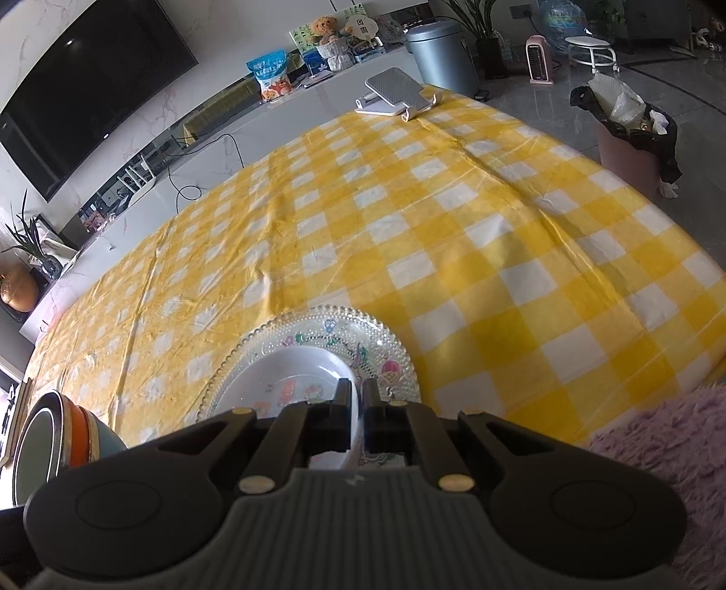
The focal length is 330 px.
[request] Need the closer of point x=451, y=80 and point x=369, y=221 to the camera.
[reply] Point x=369, y=221.
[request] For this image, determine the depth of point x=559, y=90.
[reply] 110.0 centimeters, roughly.
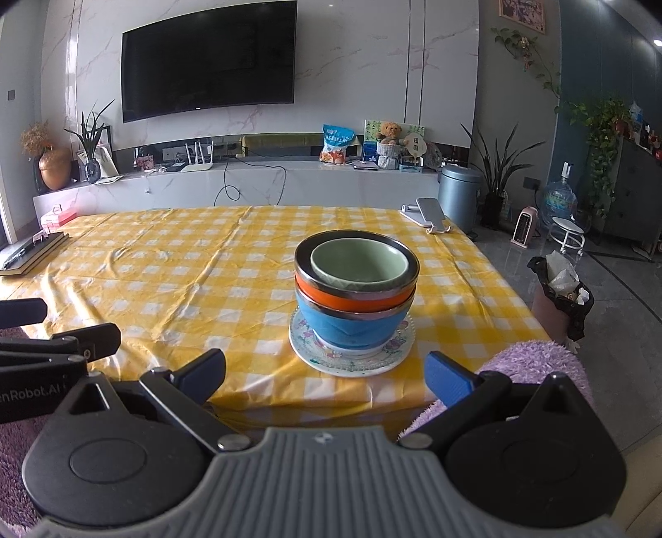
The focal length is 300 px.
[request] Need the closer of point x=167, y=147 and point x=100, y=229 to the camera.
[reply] Point x=100, y=229.
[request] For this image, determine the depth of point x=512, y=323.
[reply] 38.4 centimeters, roughly.
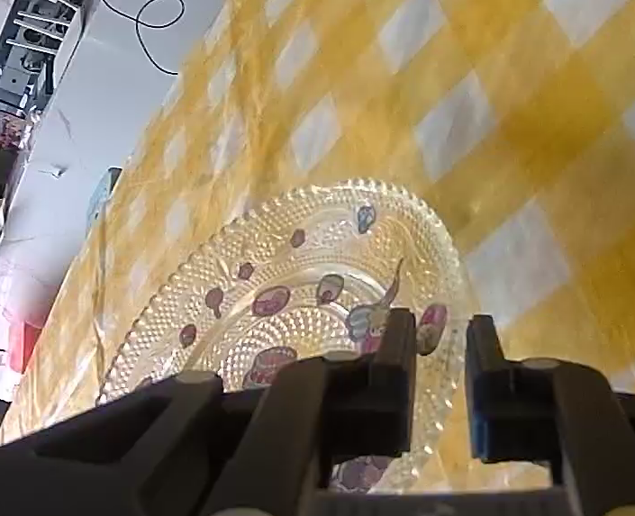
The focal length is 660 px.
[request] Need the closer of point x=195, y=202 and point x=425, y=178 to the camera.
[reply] Point x=425, y=178.
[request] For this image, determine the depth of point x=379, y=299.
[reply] 17.4 centimeters, roughly.
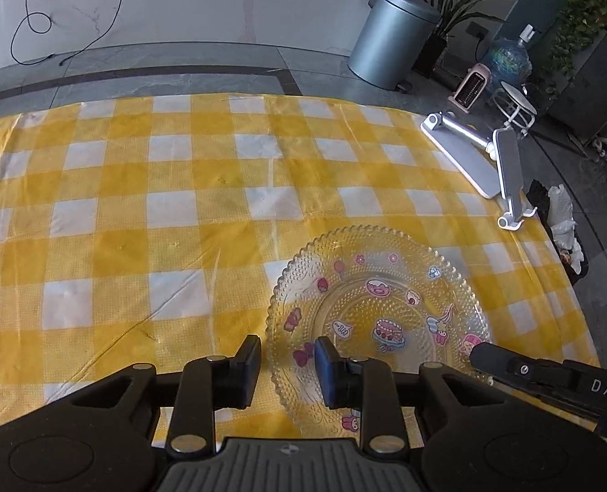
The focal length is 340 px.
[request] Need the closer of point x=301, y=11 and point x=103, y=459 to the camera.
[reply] Point x=103, y=459.
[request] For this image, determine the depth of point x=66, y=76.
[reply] 78.0 centimeters, roughly.
